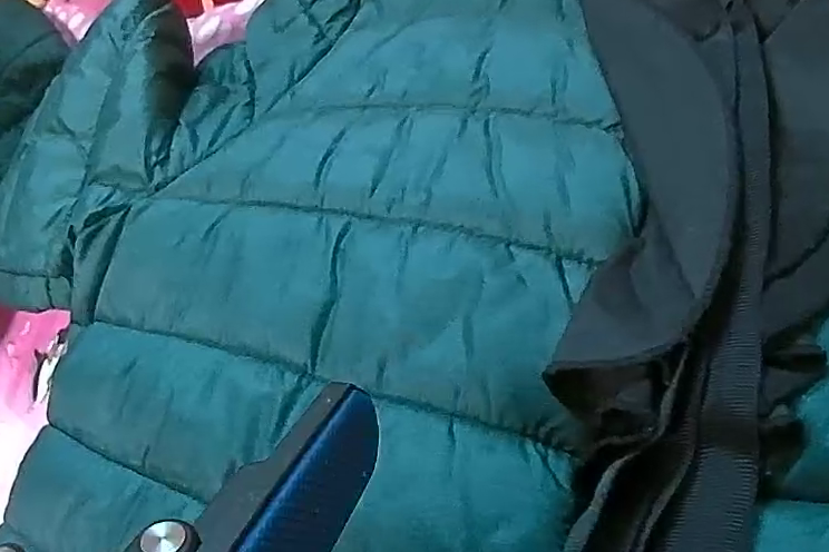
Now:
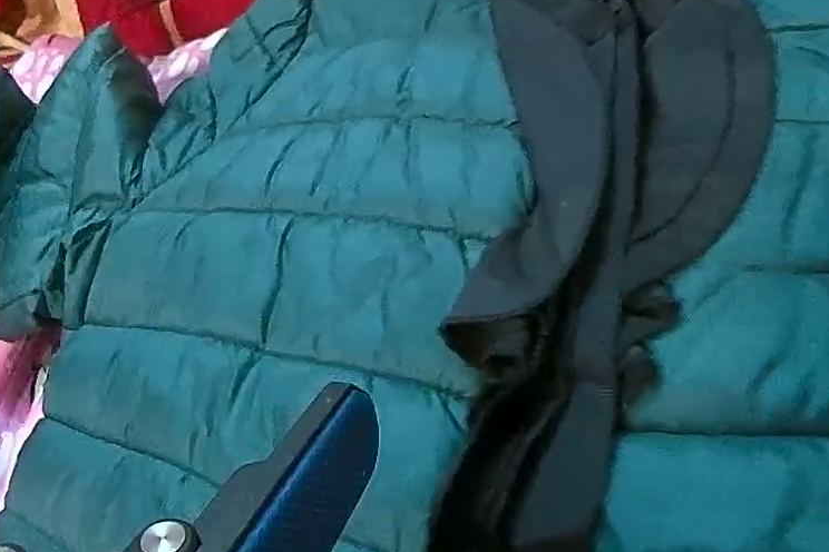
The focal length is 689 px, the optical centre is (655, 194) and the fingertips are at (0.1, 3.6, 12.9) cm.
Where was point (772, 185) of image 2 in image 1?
out of view
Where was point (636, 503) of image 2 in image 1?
out of view
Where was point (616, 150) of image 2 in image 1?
[746, 168]
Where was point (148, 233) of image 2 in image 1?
[173, 223]
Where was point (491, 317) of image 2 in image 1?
[608, 363]
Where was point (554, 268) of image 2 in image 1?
[683, 307]
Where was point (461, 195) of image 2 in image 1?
[557, 207]
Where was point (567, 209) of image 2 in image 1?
[695, 236]
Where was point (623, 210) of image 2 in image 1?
[758, 240]
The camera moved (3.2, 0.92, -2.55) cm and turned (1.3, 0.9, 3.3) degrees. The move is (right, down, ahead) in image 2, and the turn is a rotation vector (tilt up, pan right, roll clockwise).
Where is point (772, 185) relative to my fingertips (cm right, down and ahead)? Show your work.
Match in image 1: out of view, so can't triangulate
Depth ~ 20.0 cm
Right of the camera = (x - centre x) * depth / focal length = (772 - 655) * 20.0 / 689 = 3.4 cm
Down from the camera = (y - centre y) * depth / focal length = (185 - 194) * 20.0 / 689 = -0.3 cm
Offset = (right, down, depth) - fingertips = (3.4, -0.3, 20.0) - (0.1, 3.6, 12.9) = (3.3, -3.9, 7.1) cm
Would closing now pinch that exact spot? no
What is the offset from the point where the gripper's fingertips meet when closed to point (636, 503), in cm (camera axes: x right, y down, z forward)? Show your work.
Match in image 1: out of view, so can't triangulate
Depth ~ 14.4 cm
Right of the camera ~ -0.4 cm
Down from the camera ~ 7.0 cm
Offset = (right, down, depth) - fingertips = (-0.4, 7.0, 14.4) - (0.1, 3.6, 12.9) = (-0.5, 3.4, 1.5) cm
Would closing now pinch that exact spot? no
